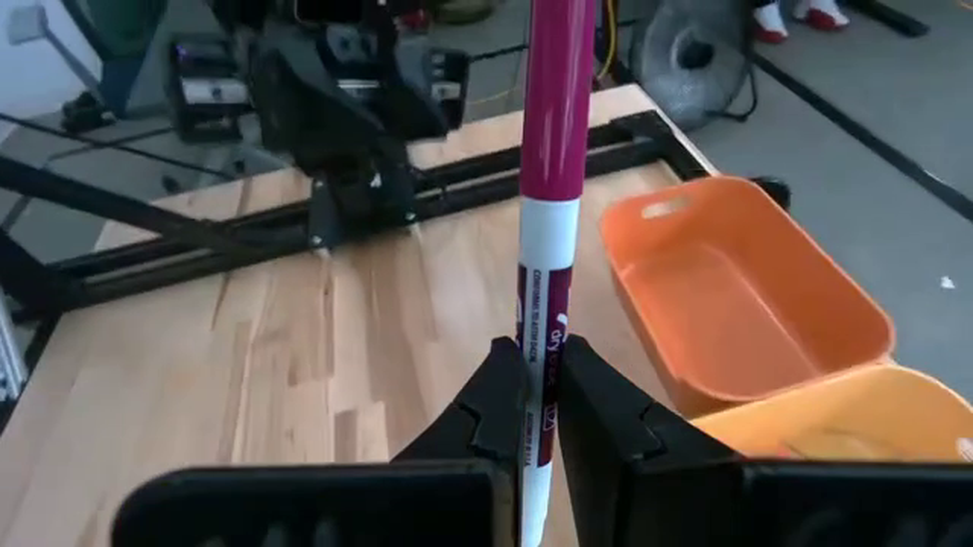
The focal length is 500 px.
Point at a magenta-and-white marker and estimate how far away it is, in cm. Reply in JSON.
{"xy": [555, 139], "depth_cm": 8.6}
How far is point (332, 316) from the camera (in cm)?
49.9
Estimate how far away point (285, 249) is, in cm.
56.4
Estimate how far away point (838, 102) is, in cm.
209.0
